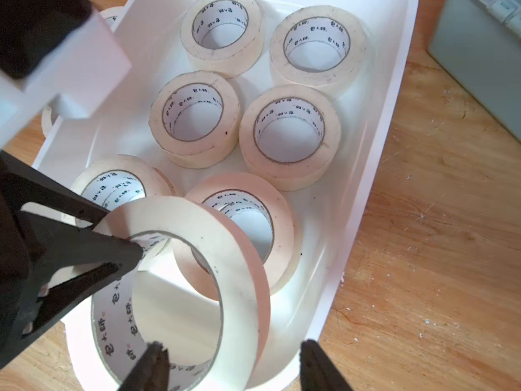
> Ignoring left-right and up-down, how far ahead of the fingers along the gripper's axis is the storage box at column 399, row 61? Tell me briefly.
Still 23.1 cm.
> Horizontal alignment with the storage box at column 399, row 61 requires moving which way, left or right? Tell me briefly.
Right, no doubt.
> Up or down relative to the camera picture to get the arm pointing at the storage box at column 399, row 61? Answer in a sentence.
The gripper should go up.
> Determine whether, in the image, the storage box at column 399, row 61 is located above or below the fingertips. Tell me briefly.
The storage box at column 399, row 61 appears above the fingertips in the image.
